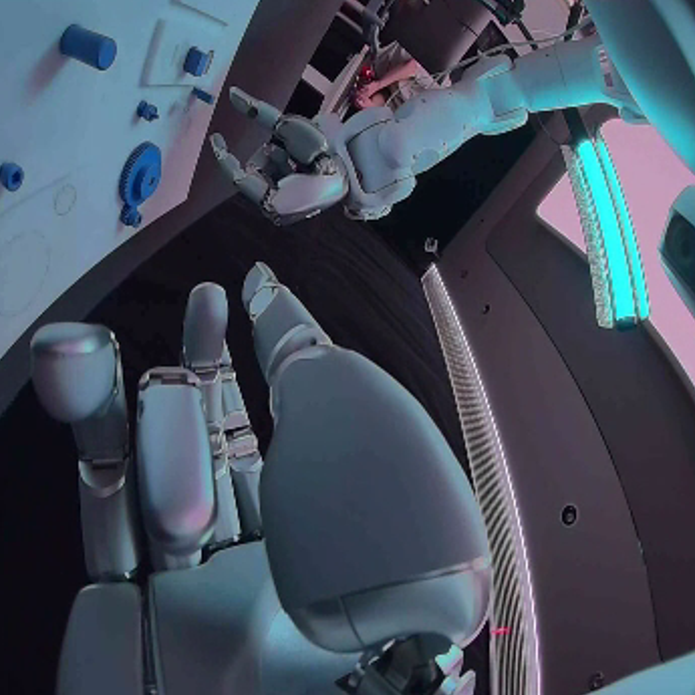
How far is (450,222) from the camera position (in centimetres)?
299.3

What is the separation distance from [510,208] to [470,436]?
2009 mm

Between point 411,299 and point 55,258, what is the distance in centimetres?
253.0

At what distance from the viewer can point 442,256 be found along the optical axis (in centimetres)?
306.1

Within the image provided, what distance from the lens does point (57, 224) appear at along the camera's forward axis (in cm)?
13.1

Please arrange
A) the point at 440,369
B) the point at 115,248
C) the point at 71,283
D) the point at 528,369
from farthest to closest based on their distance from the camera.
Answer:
the point at 440,369
the point at 528,369
the point at 115,248
the point at 71,283

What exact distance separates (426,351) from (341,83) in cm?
161.8

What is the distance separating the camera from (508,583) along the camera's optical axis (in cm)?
111.1

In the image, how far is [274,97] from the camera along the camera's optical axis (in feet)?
1.735

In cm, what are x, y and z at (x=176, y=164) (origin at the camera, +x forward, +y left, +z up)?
(29.2, 22.2, 21.1)

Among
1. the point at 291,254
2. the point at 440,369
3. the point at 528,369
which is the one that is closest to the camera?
the point at 291,254

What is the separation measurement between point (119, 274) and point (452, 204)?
3.292 meters

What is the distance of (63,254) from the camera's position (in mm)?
153

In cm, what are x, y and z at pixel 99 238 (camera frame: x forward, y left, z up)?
(20.2, 25.8, 10.4)

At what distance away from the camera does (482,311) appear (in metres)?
2.257

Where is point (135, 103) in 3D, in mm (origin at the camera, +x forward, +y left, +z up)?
(159, 177, 188)

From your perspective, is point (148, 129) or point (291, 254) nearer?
point (148, 129)

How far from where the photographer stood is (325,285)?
1.496 m

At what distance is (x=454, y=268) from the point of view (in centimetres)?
280.7

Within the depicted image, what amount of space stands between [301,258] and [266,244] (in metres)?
0.245

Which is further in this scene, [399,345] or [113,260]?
[399,345]

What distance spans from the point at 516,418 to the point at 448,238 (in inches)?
78.39

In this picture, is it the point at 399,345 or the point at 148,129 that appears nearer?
the point at 148,129
